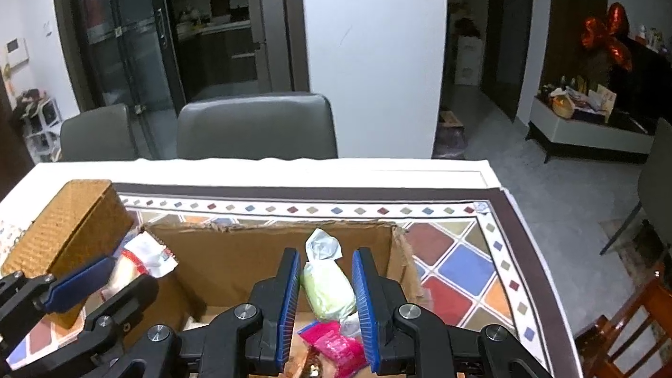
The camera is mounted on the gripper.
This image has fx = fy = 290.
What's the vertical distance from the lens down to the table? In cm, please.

approximately 30.8 centimetres

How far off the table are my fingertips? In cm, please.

approximately 20.4 centimetres

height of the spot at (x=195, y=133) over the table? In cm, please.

approximately 4.8 centimetres

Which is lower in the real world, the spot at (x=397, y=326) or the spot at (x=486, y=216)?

the spot at (x=486, y=216)

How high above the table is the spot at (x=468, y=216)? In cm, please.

approximately 0.0 centimetres

